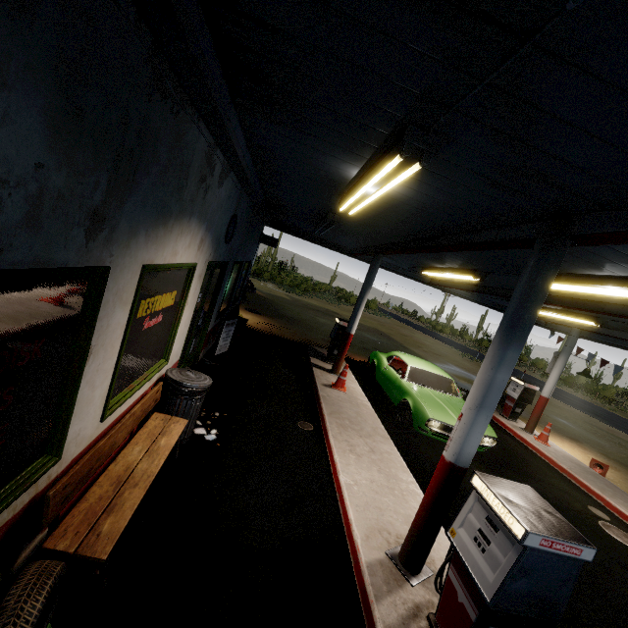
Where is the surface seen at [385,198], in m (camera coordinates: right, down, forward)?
(1.03, -1.66, 4.53)

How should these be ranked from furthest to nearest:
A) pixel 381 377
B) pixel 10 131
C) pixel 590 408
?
pixel 590 408, pixel 381 377, pixel 10 131

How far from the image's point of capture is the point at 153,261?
9.91 feet

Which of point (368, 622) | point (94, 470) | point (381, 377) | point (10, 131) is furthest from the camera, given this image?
point (381, 377)

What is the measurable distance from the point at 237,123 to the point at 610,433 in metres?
22.1

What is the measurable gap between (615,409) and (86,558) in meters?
38.5

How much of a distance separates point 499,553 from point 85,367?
3.59 metres

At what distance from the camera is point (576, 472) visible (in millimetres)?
8633

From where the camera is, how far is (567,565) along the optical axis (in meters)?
2.40

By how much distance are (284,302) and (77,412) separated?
22.5 m

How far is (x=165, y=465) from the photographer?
407 centimetres

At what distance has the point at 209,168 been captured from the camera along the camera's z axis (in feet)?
12.2

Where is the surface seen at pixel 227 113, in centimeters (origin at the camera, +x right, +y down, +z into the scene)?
(-81, -187, 293)

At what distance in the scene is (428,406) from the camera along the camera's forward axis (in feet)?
23.9

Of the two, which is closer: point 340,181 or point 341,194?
point 340,181

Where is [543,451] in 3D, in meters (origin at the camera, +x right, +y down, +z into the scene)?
(6.91, 4.16, 9.47)

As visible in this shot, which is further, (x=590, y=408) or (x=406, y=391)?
(x=590, y=408)

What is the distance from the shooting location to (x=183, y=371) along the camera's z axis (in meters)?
4.66

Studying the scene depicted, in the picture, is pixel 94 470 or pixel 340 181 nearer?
pixel 94 470

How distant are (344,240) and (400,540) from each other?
29.0ft

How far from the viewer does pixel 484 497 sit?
278cm

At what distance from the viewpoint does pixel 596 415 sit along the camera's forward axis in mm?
20203

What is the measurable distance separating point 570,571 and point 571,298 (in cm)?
618
